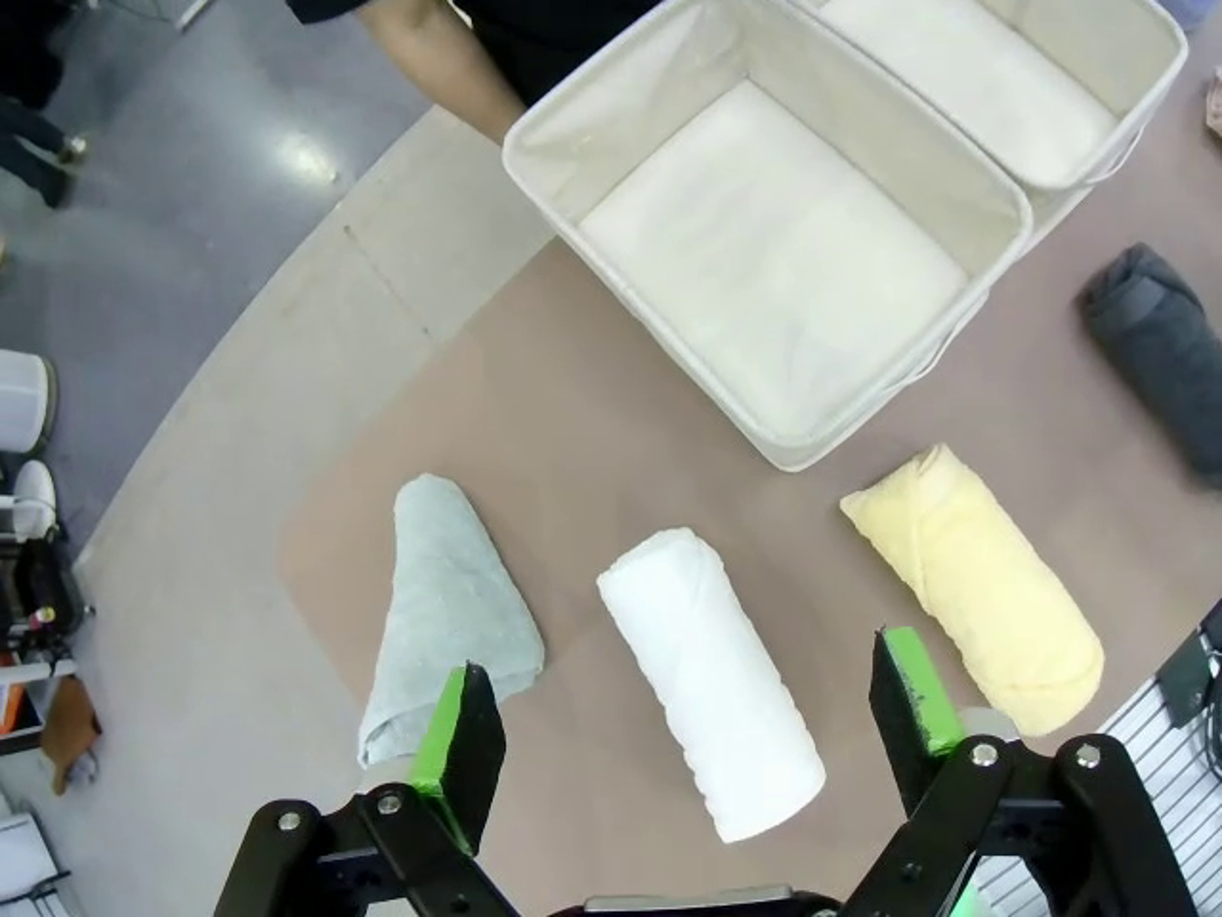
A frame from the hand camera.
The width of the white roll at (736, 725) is 7.8 cm.
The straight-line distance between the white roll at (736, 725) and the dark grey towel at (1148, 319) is 39.6 cm.
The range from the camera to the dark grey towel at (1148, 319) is 36.2 cm.
